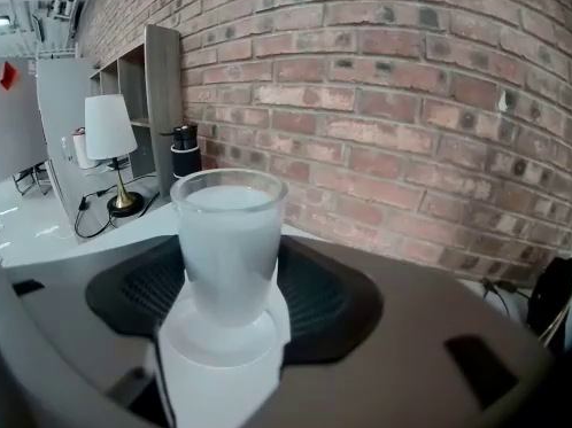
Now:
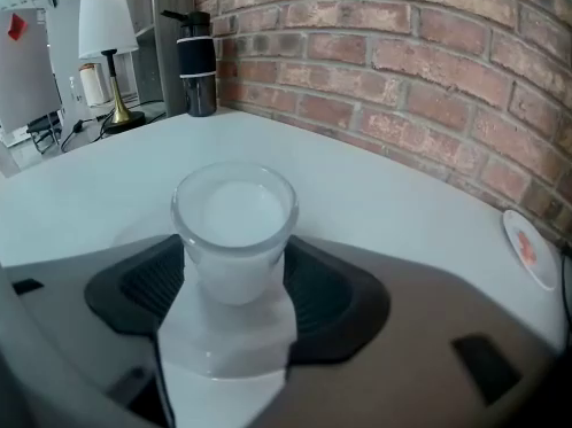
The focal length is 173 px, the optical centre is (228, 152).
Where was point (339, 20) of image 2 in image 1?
[292, 150]
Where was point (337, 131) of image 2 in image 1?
[291, 220]
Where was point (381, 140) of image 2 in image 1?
[321, 229]
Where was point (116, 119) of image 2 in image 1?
[120, 205]
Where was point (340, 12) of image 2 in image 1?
[293, 144]
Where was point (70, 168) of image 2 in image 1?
hidden
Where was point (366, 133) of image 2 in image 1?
[310, 224]
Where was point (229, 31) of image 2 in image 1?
[211, 135]
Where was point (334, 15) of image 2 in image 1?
[289, 146]
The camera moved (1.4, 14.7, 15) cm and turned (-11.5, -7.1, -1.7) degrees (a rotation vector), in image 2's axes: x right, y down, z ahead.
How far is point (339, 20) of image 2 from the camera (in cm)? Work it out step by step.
In image 1: (292, 150)
Lens distortion: too large to triangulate
Estimated depth ≈ 22.2 cm
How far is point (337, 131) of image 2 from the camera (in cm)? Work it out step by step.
In image 1: (291, 220)
Lens distortion: too large to triangulate
Estimated depth ≈ 30.4 cm
